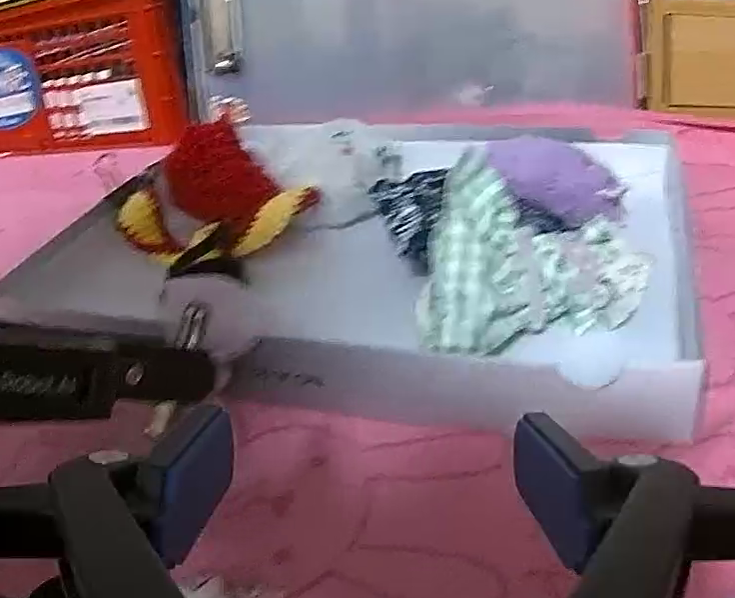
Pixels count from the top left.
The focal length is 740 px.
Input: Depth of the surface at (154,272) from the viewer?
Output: 375 mm
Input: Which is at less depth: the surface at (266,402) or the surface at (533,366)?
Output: The surface at (533,366)
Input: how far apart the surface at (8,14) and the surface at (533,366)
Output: 553 mm
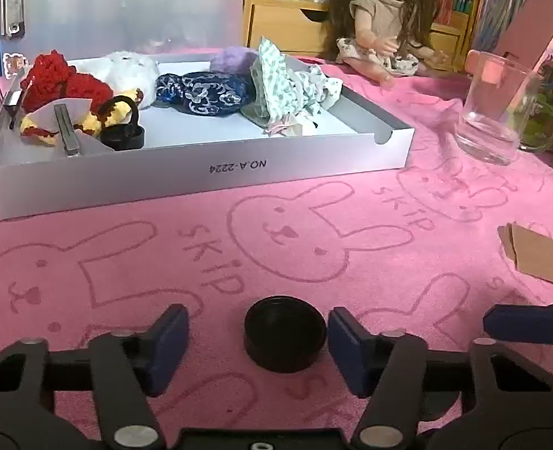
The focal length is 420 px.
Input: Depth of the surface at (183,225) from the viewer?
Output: 227 mm
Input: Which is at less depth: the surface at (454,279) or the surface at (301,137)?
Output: The surface at (454,279)
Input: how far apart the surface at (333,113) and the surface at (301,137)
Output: 152 mm
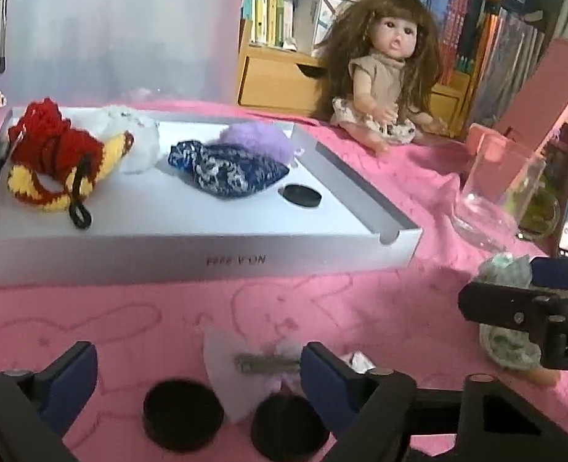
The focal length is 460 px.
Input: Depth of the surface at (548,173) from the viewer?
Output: 498 mm
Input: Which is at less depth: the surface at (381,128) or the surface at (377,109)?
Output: The surface at (377,109)
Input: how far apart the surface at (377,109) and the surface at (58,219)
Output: 419 mm
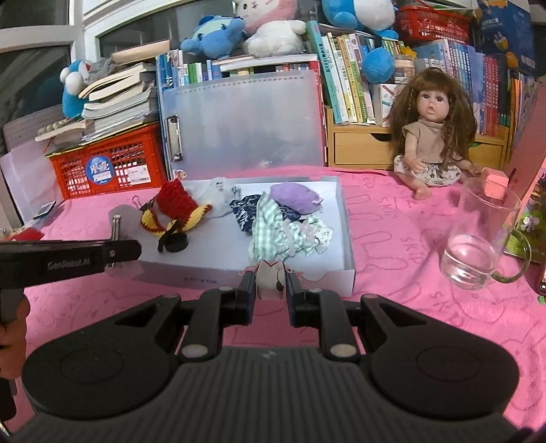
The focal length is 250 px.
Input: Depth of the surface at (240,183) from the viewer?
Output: 434 mm
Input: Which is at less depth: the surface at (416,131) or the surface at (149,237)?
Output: The surface at (149,237)
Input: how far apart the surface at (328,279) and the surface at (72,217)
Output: 558 mm
